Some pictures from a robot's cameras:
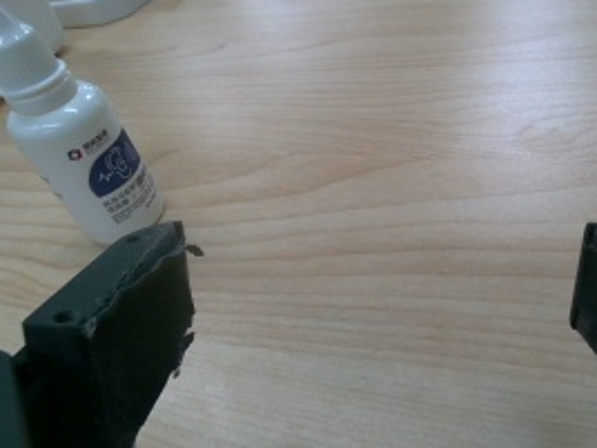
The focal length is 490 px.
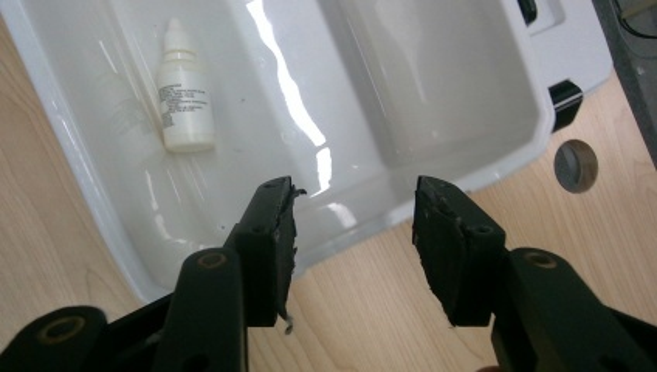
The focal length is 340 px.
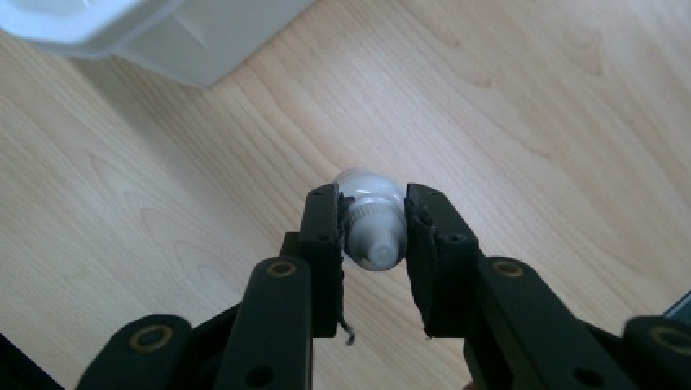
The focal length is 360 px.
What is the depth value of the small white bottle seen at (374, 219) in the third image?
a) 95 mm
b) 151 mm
a) 95 mm
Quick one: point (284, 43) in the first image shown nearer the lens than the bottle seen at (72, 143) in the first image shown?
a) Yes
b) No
b) No
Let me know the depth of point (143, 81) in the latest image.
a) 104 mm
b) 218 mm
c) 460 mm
b) 218 mm
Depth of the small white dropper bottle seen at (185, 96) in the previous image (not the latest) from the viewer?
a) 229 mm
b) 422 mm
a) 229 mm
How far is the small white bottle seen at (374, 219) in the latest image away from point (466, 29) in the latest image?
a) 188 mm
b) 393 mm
a) 188 mm
